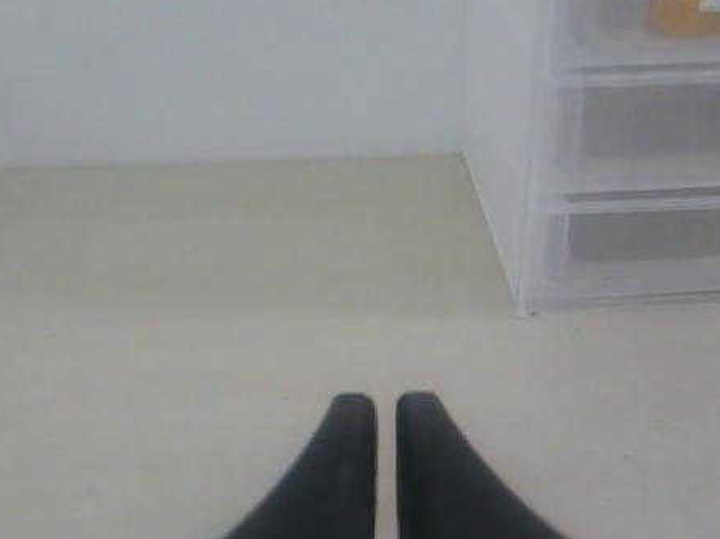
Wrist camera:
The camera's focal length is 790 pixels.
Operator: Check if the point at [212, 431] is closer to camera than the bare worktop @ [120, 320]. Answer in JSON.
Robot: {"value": true}
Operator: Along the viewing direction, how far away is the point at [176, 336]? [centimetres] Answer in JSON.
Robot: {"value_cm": 47.1}
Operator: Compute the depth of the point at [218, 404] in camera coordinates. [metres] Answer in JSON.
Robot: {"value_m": 0.417}
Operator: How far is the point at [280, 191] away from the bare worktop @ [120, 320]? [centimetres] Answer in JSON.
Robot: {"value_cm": 19.3}
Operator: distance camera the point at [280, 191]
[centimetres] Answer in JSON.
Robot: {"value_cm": 63.7}
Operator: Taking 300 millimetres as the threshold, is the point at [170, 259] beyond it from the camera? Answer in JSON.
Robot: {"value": true}
